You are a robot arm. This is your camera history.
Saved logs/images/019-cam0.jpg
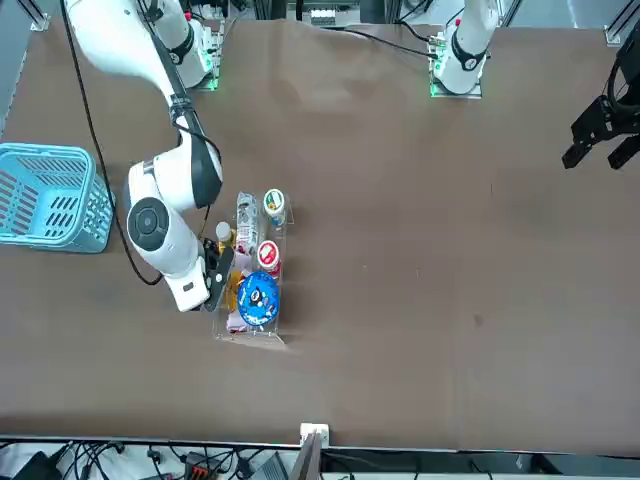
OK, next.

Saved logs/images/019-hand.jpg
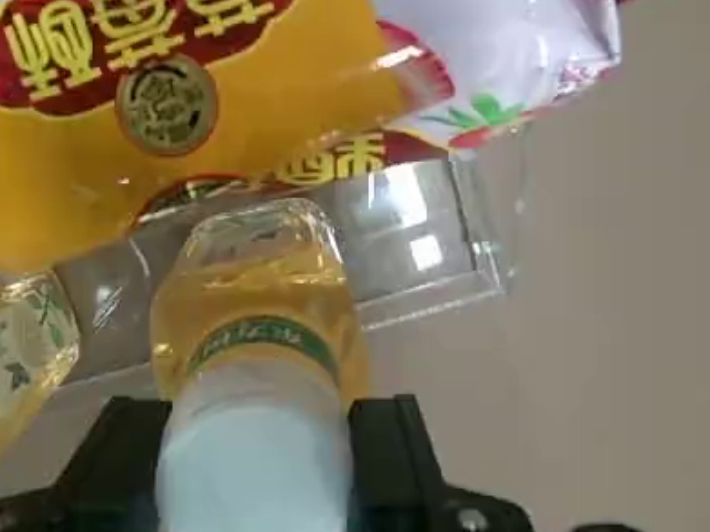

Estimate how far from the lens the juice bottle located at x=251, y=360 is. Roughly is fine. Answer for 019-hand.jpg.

Roughly 5 inches.

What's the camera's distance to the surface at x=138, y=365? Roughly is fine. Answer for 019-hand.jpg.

About 12 inches.

